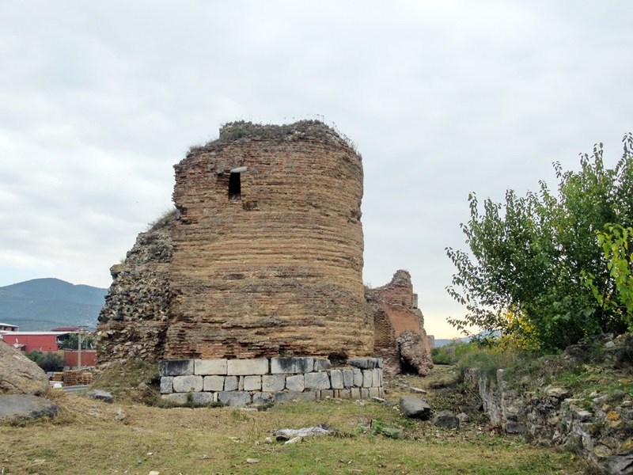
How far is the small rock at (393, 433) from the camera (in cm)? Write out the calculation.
Endpoints: (381, 430), (403, 435)
Real size ~ 33.9 cm
Size in the image = sqrt((403 - 381)**2 + (435 - 430)**2) = 23 px
Focal length ~ 580 px
Depth = focal length * real size / size in the image = 580 * 33.9 / 23 = 854.9 cm
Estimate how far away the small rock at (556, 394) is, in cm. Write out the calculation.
Endpoints: (546, 390), (568, 395)
Real size ~ 28.7 cm
Size in the image = sqrt((568 - 546)**2 + (395 - 390)**2) = 23 px
Depth = focal length * real size / size in the image = 580 * 28.7 / 23 = 723.7 cm
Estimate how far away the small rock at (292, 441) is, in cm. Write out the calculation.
Endpoints: (284, 442), (303, 438)
Real size ~ 26.4 cm
Size in the image = sqrt((303 - 284)**2 + (442 - 438)**2) = 19 px
Depth = focal length * real size / size in the image = 580 * 26.4 / 19 = 805.9 cm
